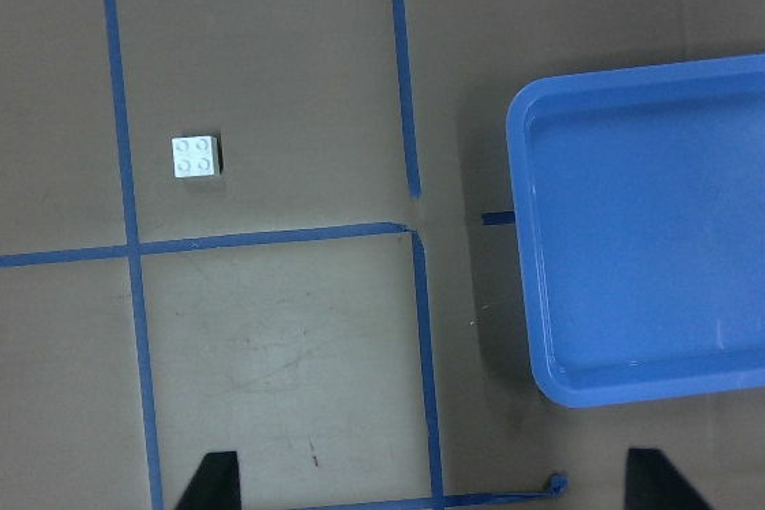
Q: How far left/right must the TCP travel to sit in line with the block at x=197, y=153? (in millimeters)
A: left 174
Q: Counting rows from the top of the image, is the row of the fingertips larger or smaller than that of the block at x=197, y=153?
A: larger
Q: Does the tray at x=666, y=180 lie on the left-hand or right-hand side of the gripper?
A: right
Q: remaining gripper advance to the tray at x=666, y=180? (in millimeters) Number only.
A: 379
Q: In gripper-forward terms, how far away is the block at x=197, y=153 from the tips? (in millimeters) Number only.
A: 385
